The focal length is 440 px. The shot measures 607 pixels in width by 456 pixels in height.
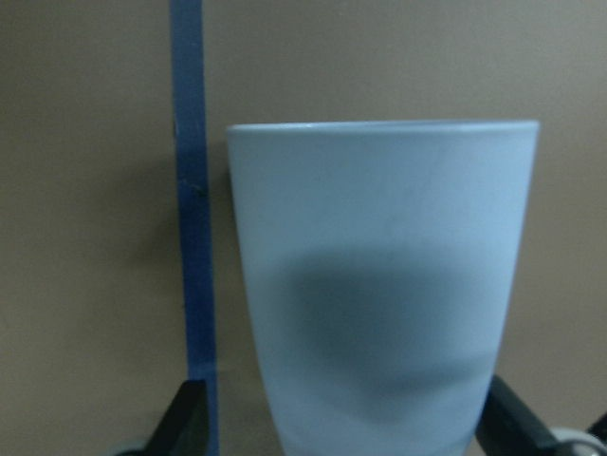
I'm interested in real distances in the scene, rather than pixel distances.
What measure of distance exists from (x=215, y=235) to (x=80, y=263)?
0.04 meters

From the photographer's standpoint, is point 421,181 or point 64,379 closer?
point 421,181

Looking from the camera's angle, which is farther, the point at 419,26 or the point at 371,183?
the point at 419,26

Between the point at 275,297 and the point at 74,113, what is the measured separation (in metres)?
0.09

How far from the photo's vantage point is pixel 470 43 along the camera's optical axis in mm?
178

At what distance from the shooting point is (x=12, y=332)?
14.0 cm

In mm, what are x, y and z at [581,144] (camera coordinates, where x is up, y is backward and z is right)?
(39, -203, 128)

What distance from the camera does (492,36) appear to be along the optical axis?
0.593 feet

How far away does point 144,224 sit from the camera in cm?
14.9

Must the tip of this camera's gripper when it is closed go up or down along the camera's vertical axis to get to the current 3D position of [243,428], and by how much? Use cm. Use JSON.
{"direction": "down", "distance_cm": 1.9}

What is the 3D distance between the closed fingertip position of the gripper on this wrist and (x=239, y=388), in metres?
0.04

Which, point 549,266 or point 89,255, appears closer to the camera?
point 89,255

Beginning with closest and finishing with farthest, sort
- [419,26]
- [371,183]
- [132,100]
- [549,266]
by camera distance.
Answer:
1. [371,183]
2. [132,100]
3. [419,26]
4. [549,266]

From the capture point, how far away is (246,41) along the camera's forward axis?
0.15 meters

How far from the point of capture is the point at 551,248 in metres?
0.20

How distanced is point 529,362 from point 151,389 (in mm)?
171

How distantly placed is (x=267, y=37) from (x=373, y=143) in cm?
6.4

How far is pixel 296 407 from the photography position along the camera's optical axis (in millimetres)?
146

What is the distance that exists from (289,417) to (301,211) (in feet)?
0.24

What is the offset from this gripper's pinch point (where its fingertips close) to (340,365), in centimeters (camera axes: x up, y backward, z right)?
(1.7, 2.7, -0.1)

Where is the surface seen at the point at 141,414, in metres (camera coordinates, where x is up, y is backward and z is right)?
(-0.066, -0.156, -0.058)

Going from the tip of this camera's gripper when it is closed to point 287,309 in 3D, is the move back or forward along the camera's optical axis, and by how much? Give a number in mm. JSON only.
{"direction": "back", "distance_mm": 24}

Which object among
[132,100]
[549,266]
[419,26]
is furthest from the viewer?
[549,266]

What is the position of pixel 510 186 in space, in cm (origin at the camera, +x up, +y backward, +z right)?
(1.6, -16.5, 7.7)

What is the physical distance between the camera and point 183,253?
0.15 meters

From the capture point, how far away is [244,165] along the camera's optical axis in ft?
0.46

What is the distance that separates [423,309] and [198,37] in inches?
4.47
